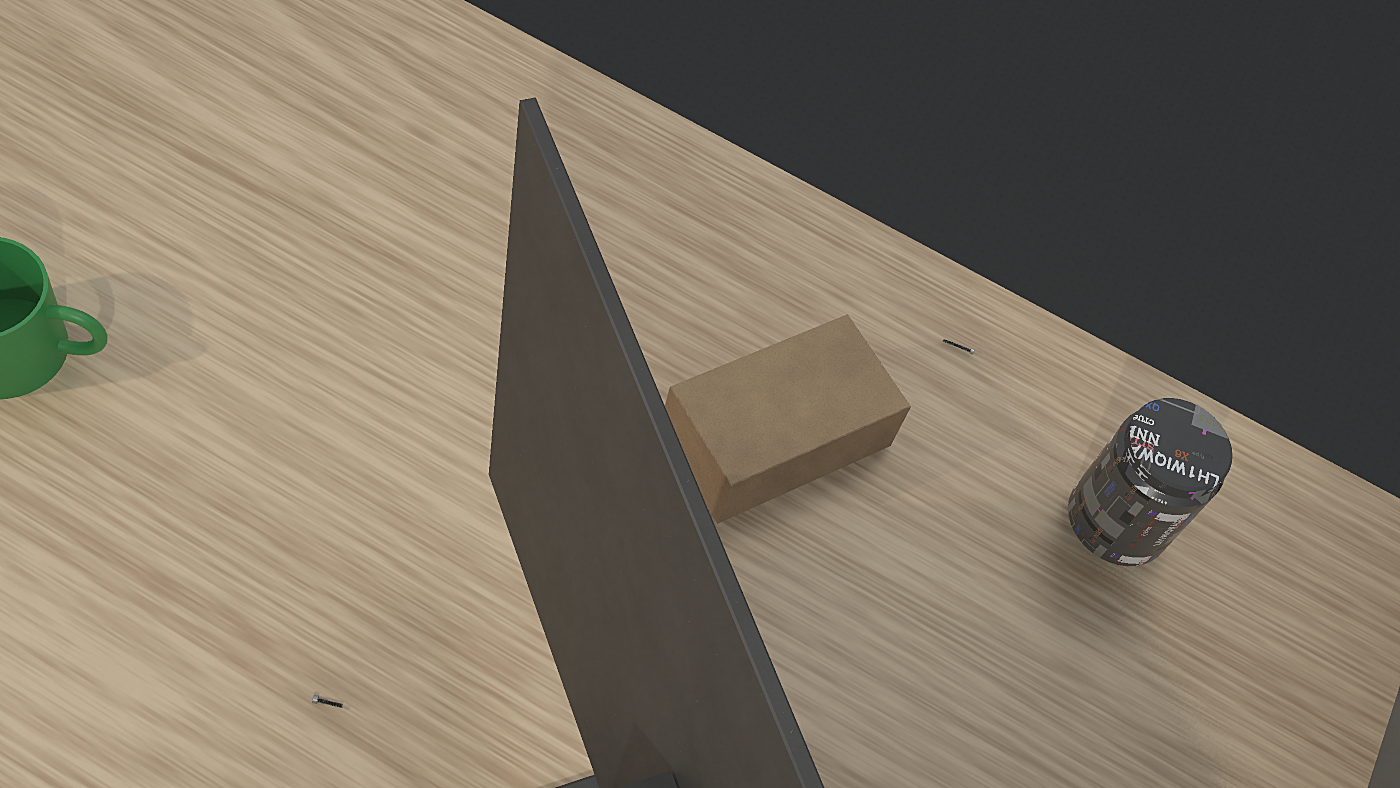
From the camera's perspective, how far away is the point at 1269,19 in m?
2.756

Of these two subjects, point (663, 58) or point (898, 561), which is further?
point (663, 58)

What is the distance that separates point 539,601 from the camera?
39.83 inches

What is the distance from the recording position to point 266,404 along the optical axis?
116.9cm

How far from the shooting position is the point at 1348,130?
264.7cm

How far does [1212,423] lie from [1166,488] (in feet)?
0.215

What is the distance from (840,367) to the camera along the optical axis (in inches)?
46.76

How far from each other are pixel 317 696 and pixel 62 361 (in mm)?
321

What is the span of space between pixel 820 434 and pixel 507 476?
0.834ft

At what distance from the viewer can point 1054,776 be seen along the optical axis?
1.114 metres

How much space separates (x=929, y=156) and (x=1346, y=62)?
81.2 centimetres

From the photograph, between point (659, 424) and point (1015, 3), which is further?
point (1015, 3)

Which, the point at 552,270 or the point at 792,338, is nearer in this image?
the point at 552,270

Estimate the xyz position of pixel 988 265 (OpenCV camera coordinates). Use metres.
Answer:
(0.430, -0.191, 2.387)

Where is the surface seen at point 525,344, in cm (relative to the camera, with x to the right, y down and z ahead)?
(-9.5, -2.7, 86.9)

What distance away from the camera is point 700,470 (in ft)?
3.821

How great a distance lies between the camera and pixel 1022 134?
2.532 meters
